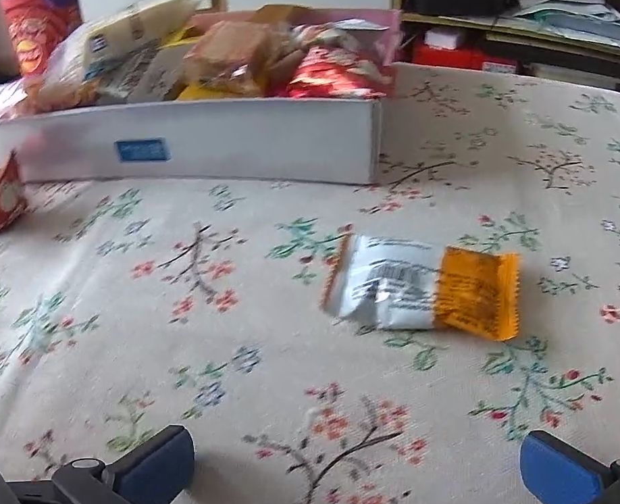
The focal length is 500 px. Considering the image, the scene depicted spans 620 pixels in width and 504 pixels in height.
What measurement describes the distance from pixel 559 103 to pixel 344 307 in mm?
269

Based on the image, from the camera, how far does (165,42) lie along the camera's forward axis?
0.963 ft

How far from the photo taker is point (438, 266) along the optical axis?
0.617 ft

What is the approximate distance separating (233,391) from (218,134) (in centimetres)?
13.5

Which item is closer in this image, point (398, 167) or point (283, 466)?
point (283, 466)

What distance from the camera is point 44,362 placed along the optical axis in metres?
0.18

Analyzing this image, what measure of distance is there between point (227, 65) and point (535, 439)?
0.22 metres

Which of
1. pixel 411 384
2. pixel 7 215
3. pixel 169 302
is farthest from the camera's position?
pixel 7 215

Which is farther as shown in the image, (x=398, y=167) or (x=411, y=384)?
(x=398, y=167)

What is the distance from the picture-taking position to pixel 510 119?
31.1 cm

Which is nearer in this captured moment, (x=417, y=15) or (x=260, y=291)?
(x=260, y=291)

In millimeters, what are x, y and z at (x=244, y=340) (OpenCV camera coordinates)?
(-24, 32, 181)

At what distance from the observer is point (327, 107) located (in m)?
0.23

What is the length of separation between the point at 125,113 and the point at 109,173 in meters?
0.04

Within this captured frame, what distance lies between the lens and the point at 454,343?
17.4cm

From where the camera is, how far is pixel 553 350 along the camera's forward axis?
0.17 meters

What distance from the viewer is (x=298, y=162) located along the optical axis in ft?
0.82

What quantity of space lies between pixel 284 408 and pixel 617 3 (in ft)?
3.85

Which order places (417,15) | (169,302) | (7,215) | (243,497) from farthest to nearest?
(417,15) → (7,215) → (169,302) → (243,497)

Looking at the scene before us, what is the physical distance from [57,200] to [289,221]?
14.8cm

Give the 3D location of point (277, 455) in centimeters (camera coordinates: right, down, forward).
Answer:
(-1.1, 6.2, 14.6)

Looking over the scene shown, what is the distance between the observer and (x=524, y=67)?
0.98 m

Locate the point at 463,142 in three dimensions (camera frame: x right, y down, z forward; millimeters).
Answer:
(90, -67, 287)
